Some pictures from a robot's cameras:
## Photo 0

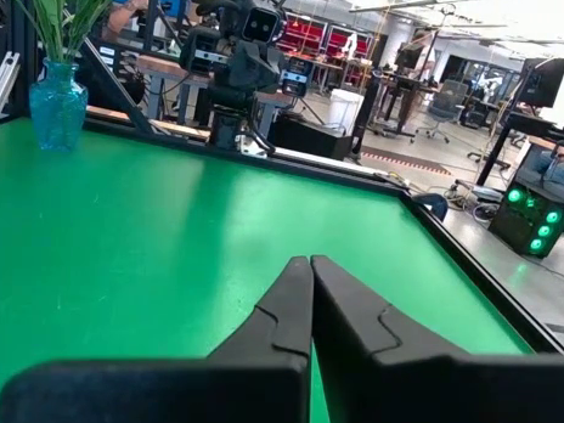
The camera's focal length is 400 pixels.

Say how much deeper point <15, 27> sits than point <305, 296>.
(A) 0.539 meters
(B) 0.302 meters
(A) 0.539 meters
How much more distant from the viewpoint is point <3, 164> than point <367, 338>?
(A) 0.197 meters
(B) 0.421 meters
(B) 0.421 meters
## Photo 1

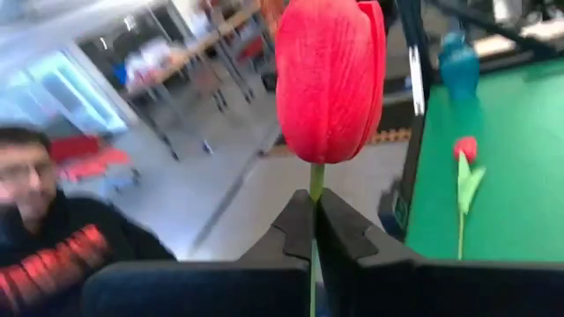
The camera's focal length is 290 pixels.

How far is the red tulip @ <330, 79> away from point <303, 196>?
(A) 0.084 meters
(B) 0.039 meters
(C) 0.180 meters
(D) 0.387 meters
(B) 0.039 meters
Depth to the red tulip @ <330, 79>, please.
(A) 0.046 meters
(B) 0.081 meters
(B) 0.081 meters
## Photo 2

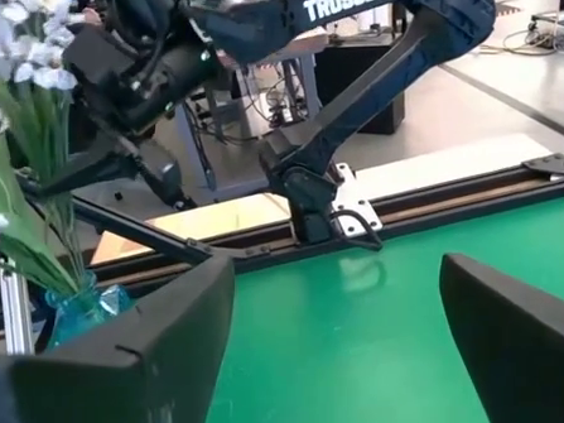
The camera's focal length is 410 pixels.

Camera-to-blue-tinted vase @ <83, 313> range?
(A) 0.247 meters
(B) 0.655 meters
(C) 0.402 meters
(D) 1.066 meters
(C) 0.402 meters
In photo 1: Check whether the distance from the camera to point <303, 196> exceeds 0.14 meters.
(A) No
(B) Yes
(A) No
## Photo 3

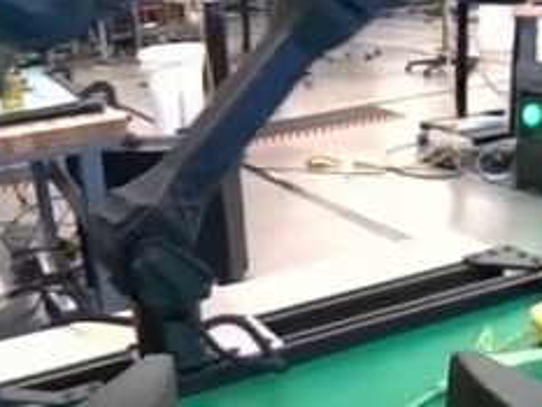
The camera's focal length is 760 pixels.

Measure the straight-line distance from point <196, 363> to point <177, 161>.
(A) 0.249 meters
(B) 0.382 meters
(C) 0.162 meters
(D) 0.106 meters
(C) 0.162 meters
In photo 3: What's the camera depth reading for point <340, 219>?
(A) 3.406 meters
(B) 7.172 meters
(A) 3.406 meters
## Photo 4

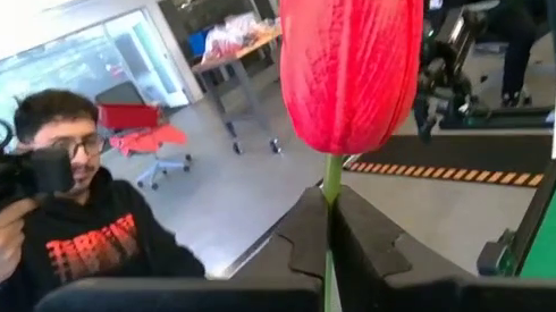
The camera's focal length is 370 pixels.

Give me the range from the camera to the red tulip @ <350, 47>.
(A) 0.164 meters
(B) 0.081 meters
(B) 0.081 meters
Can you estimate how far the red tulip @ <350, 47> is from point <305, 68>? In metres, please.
0.012 meters
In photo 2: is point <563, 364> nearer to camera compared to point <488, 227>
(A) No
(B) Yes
(B) Yes
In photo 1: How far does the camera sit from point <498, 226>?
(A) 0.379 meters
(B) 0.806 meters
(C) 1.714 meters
(A) 0.379 meters
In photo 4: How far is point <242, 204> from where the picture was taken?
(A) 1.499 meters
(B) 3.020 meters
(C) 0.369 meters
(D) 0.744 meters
(B) 3.020 meters
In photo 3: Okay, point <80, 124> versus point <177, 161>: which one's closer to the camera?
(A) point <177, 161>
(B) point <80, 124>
(A) point <177, 161>
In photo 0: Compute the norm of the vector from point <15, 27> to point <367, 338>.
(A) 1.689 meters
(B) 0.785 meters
(B) 0.785 meters
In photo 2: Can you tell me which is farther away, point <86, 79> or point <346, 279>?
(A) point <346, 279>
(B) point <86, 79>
(A) point <346, 279>
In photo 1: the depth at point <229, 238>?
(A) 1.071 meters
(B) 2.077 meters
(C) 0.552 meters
(B) 2.077 meters
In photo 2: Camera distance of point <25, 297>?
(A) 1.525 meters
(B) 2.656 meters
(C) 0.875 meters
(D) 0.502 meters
(D) 0.502 meters
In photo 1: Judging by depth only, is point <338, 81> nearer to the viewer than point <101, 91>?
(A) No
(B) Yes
(B) Yes
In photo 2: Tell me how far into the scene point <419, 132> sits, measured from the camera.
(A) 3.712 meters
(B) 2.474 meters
(B) 2.474 meters
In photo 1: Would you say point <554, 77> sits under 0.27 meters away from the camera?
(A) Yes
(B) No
(B) No
